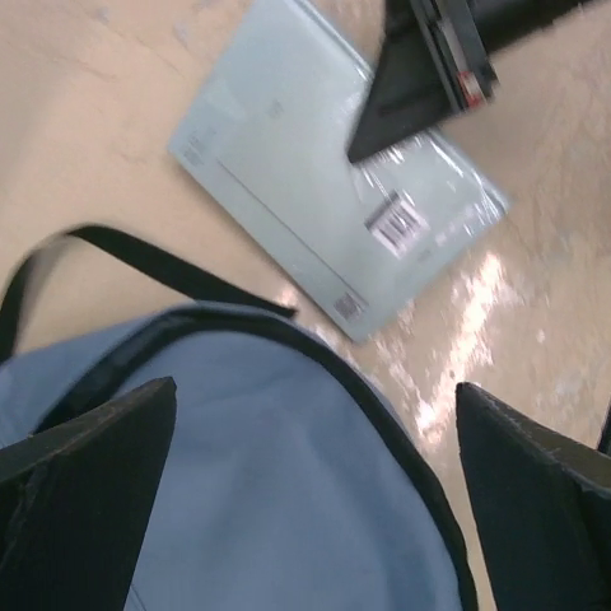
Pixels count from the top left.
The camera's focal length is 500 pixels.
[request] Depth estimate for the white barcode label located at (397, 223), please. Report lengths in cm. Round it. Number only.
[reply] 34
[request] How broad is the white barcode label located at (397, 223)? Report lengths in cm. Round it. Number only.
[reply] 3
